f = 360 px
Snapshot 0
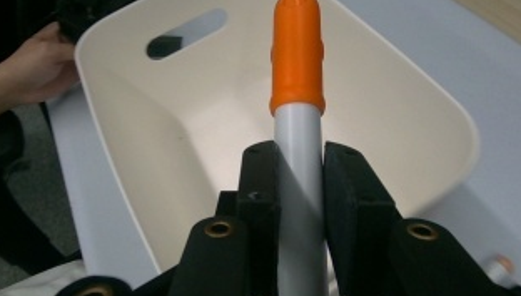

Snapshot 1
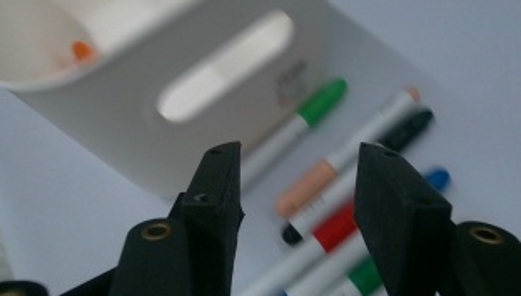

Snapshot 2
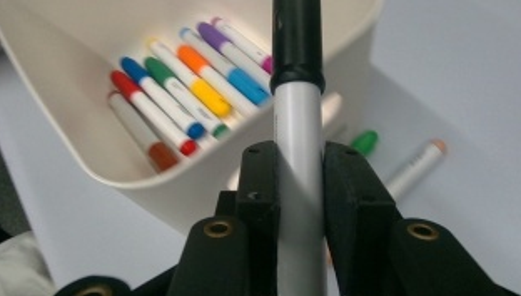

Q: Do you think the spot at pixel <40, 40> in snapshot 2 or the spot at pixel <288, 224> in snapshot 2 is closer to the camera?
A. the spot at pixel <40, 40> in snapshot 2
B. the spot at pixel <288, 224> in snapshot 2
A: B
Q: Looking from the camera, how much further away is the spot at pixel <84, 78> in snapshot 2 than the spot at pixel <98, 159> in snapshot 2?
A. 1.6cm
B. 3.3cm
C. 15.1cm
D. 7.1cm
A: C
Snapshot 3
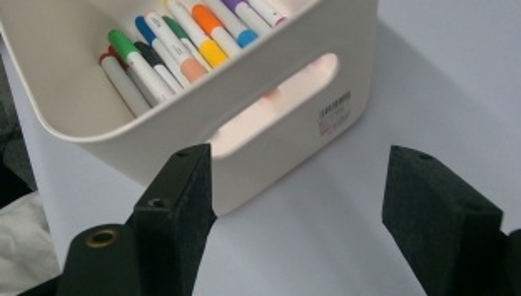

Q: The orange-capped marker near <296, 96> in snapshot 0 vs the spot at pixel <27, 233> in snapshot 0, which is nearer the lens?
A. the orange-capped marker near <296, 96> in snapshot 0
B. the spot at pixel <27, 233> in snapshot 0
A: A
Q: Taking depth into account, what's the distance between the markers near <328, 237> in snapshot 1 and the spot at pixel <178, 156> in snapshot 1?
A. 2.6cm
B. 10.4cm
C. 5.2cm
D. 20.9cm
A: B
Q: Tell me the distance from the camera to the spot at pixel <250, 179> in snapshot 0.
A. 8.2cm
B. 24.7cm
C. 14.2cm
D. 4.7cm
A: A
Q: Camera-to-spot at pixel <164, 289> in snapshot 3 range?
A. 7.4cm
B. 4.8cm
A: A
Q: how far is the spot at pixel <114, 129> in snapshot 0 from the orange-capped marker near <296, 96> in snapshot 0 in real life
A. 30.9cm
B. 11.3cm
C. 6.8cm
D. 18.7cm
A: D
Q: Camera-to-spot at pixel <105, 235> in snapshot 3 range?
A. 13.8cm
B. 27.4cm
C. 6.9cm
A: C
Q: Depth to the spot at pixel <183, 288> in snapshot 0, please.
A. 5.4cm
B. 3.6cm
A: A
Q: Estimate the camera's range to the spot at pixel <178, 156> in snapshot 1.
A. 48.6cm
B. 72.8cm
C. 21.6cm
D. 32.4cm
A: C
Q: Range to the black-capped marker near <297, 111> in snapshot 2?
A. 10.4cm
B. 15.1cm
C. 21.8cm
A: A
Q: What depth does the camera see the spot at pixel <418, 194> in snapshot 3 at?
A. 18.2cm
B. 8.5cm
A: B
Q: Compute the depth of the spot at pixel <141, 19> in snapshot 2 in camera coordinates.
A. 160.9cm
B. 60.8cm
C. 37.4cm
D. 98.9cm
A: C
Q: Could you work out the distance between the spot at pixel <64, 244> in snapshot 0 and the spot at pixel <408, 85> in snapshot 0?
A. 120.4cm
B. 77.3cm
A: A
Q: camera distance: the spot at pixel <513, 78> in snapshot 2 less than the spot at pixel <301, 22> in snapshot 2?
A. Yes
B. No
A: B
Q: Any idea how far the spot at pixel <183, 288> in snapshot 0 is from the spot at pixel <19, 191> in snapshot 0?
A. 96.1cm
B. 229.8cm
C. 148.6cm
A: C
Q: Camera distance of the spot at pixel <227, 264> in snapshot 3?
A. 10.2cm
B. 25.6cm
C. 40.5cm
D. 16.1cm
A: B
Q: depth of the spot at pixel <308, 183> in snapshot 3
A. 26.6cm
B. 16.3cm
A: A
